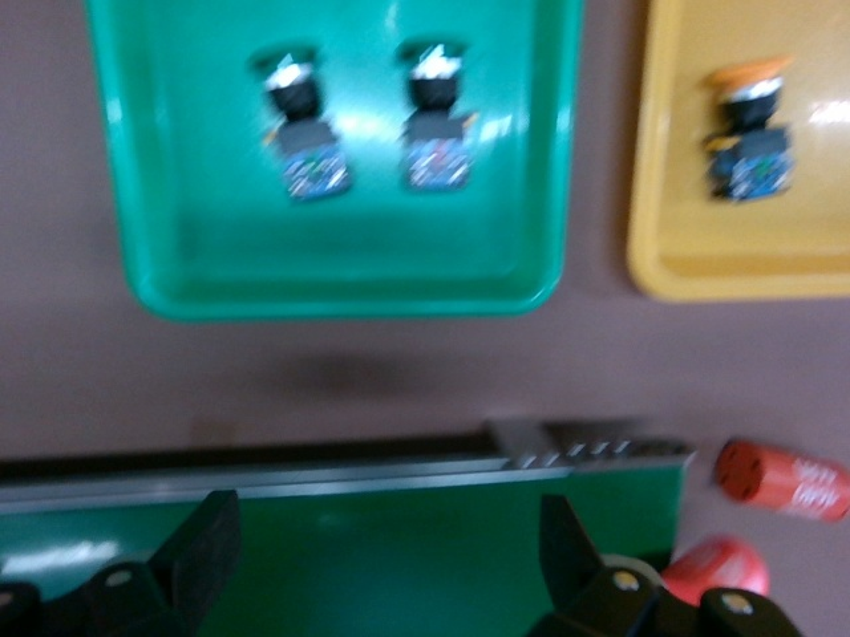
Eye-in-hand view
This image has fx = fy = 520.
Would you need to slide right to line up with the green tray at (219, 246)? Format: JSON -> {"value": false}
Does the orange cylinder at (757, 474) lie on the left-hand or right-hand side of the gripper? Format: JSON -> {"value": "right"}
My fingers need to get to the yellow tray at (697, 246). Left or right, up or down, forward or back, by how much each, in centimeters? Format: JSON Count left and down and forward as positive. -> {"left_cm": -19.5, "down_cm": -8.8, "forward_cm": 19.1}
